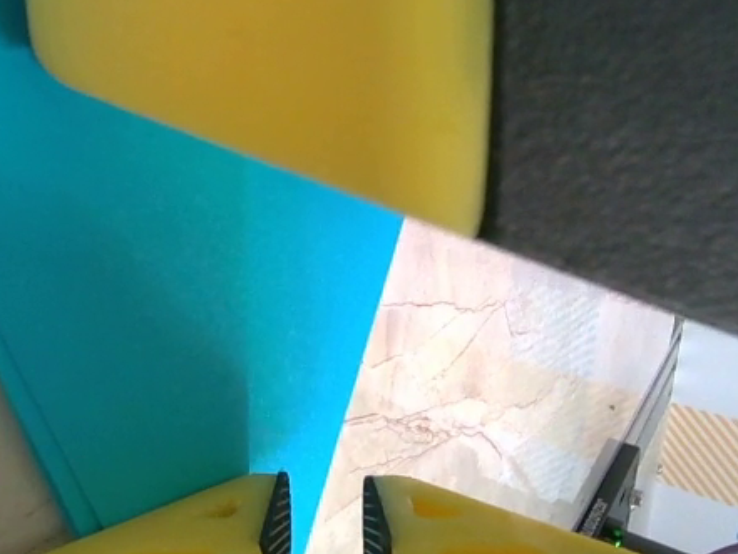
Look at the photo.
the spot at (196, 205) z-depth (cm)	8
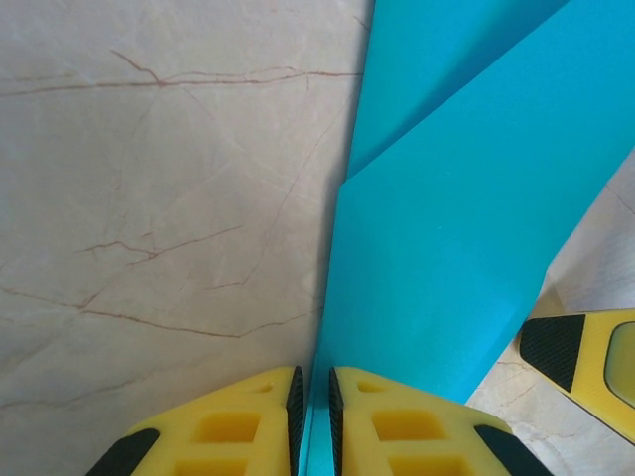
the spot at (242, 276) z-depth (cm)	8
